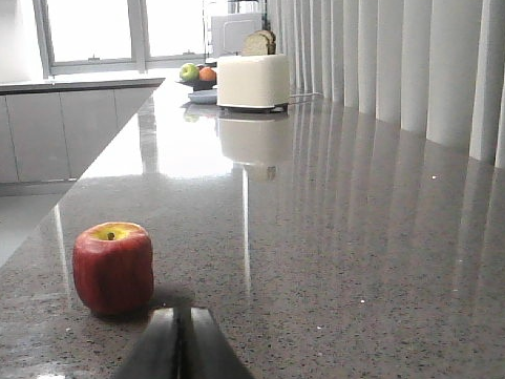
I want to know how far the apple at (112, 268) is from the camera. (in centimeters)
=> 40.4 centimeters
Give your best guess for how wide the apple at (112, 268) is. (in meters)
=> 0.064 meters
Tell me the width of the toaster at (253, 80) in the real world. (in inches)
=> 6.3 inches
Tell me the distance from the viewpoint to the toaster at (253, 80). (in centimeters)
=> 163.7 centimeters
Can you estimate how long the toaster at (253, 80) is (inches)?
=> 9.1 inches
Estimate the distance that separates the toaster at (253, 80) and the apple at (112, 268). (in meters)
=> 1.346 meters
